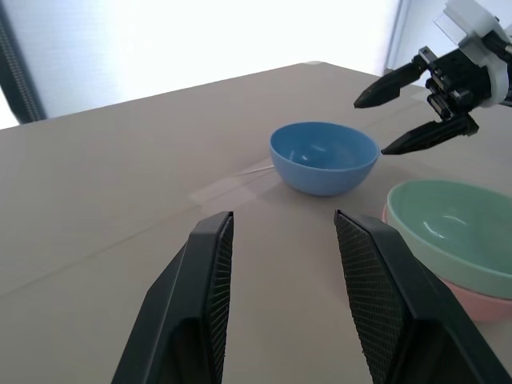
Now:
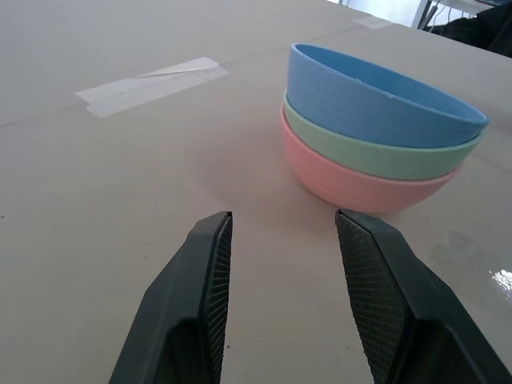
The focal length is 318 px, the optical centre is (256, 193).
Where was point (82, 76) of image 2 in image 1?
[190, 174]
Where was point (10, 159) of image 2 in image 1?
[152, 260]
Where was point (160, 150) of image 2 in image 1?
[271, 248]
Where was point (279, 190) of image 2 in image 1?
hidden
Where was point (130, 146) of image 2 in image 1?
[245, 244]
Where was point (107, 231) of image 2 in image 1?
[245, 333]
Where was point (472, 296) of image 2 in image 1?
out of view
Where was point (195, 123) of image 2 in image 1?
[294, 218]
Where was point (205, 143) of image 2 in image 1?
[307, 240]
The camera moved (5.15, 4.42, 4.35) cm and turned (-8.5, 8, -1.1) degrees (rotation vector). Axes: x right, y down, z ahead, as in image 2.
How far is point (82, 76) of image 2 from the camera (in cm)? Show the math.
In image 1: (190, 174)
Lens distortion: small
Without the rotation = (190, 174) rotated by (8.5, -8, 1.1) degrees = (141, 122)
Disparity in x = 141 - 82 = 59 px
Pixels from centre = 141 - 256 = -115 px
Depth = (focal length * move right - pixels from centre * move ahead) / disparity = (318 * 5.15 - (-115) * 4.35) / 59 = (1637.7 - (-500.25)) / 59 = 2137.95 / 59 = 36.2 cm
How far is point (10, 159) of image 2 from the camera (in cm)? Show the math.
In image 1: (152, 260)
Lens distortion: too large to triangulate
Estimated depth ≈ 24.0 cm
